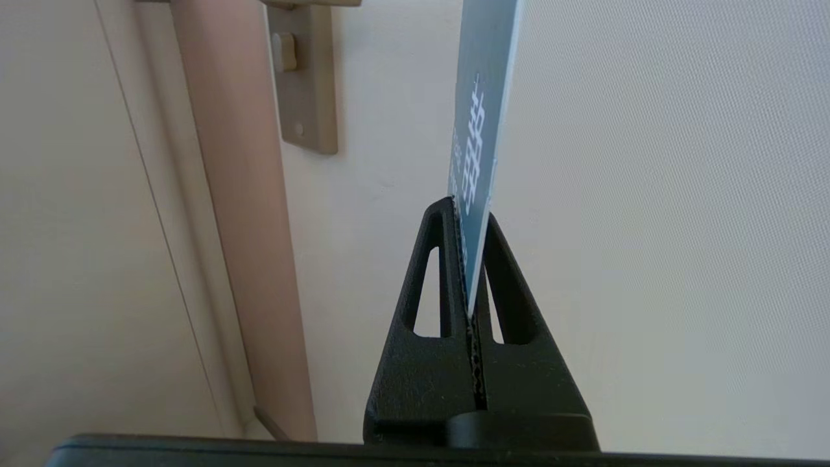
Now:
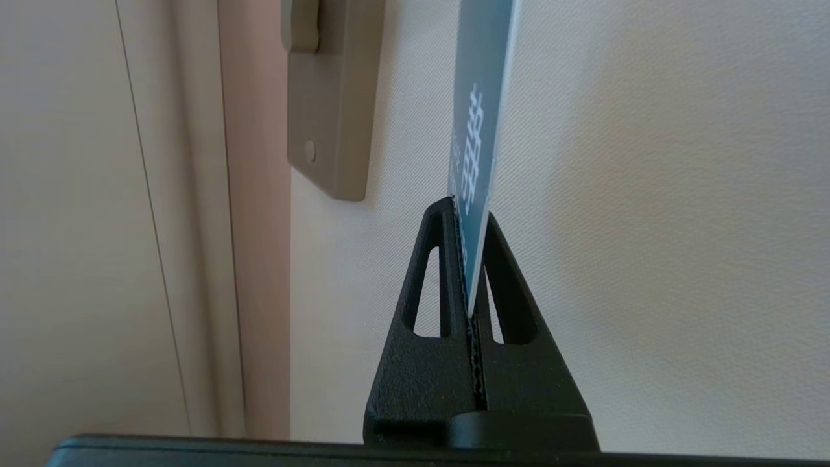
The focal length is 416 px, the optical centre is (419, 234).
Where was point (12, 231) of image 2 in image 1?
[56, 252]
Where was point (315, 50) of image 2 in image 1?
[295, 69]
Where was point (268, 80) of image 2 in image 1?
[245, 96]
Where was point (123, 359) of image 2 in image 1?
[154, 348]
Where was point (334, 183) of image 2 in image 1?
[320, 144]
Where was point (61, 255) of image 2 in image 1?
[94, 266]
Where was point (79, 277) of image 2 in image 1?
[110, 283]
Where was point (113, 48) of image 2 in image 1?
[113, 94]
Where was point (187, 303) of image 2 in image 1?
[196, 293]
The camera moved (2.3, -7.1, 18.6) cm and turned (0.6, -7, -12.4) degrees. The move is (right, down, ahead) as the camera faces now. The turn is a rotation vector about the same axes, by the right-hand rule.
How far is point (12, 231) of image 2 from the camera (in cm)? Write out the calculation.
In image 1: (56, 252)
Lens distortion: too large to triangulate
Depth ~ 47.7 cm
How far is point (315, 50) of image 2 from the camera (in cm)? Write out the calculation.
In image 1: (295, 69)
Lens distortion: small
With the camera's turn undone = (295, 69) rotated by (-0.6, 7, 12.4) degrees = (385, 61)
Shift in x = 385 - 315 = 70 px
Pixels from centre = 385 - 419 = -34 px
Depth = (focal length * move right - pixels from centre * move ahead) / shift = (416 * 2.3 - (-34) * 18.6) / 70 = (956.8 - (-632.4)) / 70 = 1589.2 / 70 = 22.7 cm
